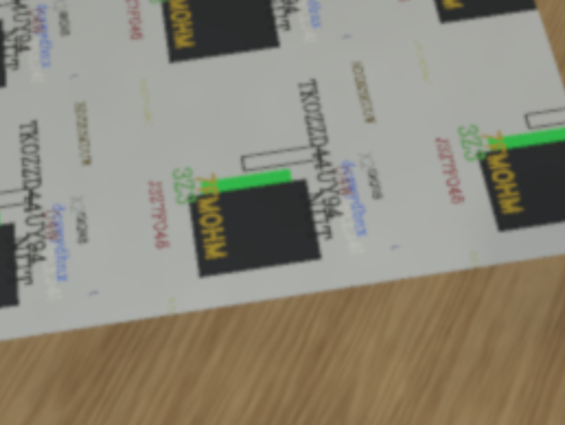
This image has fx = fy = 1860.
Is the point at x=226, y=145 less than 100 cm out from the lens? Yes
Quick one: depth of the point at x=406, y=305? Around 72.4 cm
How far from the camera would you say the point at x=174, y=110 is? Around 79.9 cm
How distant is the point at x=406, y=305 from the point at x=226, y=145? Around 11.3 cm
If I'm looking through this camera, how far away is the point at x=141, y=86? Around 80.9 cm
